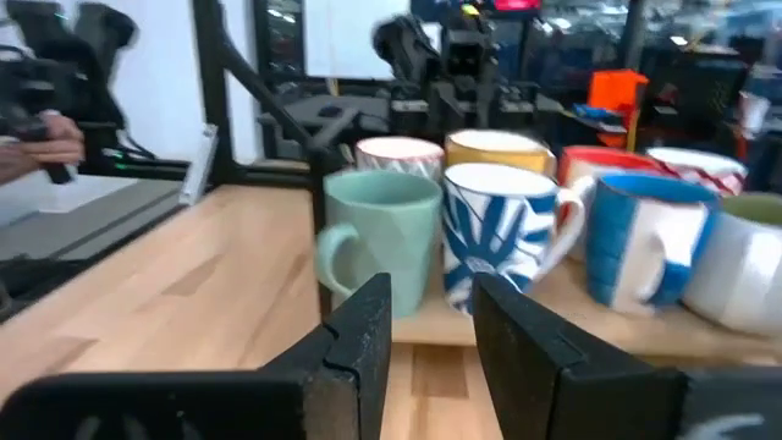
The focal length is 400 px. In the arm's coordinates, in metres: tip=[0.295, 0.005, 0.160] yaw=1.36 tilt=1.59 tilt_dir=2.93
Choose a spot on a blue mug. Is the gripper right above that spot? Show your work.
Blue mug: at (650, 224)
Spot straight below the gripper: below the picture
Offset right in the picture ≈ 0.172 m
Offset up in the picture ≈ 0.168 m
Picture right, in the arm's axes = (cos(yaw), sin(yaw)) = (cos(1.36), sin(1.36)) = (0.209, 0.978)
Picture up, in the arm's axes = (-sin(yaw), cos(yaw)) = (-0.978, 0.209)
Move = offset right · picture right + offset up · picture up = 0.172 · (0.209, 0.978) + 0.168 · (-0.978, 0.209) = (-0.128, 0.203) m
New position = tip + move = (0.295, 0.005) + (-0.128, 0.203) = (0.167, 0.208) m
Length of the move = √((-0.128)² + 0.203²) = 0.240 m
Lined up (within 0.02 m)? 0.240 ≥ 0.02, so no
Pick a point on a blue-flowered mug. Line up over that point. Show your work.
Blue-flowered mug: at (504, 201)
Spot straight below the gripper: below the picture
Offset right in the picture ≈ 0.060 m
Offset up in the picture ≈ 0.153 m
Picture right, in the arm's axes = (cos(yaw), sin(yaw)) = (cos(1.36), sin(1.36)) = (0.209, 0.978)
Picture up, in the arm's axes = (-sin(yaw), cos(yaw)) = (-0.978, 0.209)
Move = offset right · picture right + offset up · picture up = 0.060 · (0.209, 0.978) + 0.153 · (-0.978, 0.209) = (-0.137, 0.091) m
New position = tip + move = (0.295, 0.005) + (-0.137, 0.091) = (0.158, 0.096) m
Length of the move = √((-0.137)² + 0.091²) = 0.164 m
Already lined up (within 0.02 m)? 0.164 ≥ 0.02, so no
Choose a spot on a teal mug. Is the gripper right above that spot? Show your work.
Teal mug: at (375, 238)
Spot straight below the gripper: below the picture
Offset right in the picture ≈ -0.021 m
Offset up in the picture ≈ 0.148 m
Picture right, in the arm's axes = (cos(yaw), sin(yaw)) = (cos(1.36), sin(1.36)) = (0.209, 0.978)
Picture up, in the arm's axes = (-sin(yaw), cos(yaw)) = (-0.978, 0.209)
Move = offset right · picture right + offset up · picture up = -0.021 · (0.209, 0.978) + 0.148 · (-0.978, 0.209) = (-0.149, 0.010) m
New position = tip + move = (0.295, 0.005) + (-0.149, 0.010) = (0.146, 0.015) m
Length of the move = √((-0.149)² + 0.010²) = 0.149 m
Lined up (within 0.02 m)? 0.149 ≥ 0.02, so no
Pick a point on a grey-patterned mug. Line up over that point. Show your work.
Grey-patterned mug: at (395, 153)
Spot straight below the gripper: below the picture
Offset right in the picture ≈ -0.012 m
Offset up in the picture ≈ 0.264 m
Picture right, in the arm's axes = (cos(yaw), sin(yaw)) = (cos(1.36), sin(1.36)) = (0.209, 0.978)
Picture up, in the arm's axes = (-sin(yaw), cos(yaw)) = (-0.978, 0.209)
Move = offset right · picture right + offset up · picture up = -0.012 · (0.209, 0.978) + 0.264 · (-0.978, 0.209) = (-0.261, 0.043) m
New position = tip + move = (0.295, 0.005) + (-0.261, 0.043) = (0.034, 0.048) m
Length of the move = √((-0.261)² + 0.043²) = 0.265 m
Already lined up (within 0.02 m)? 0.265 ≥ 0.02, so no
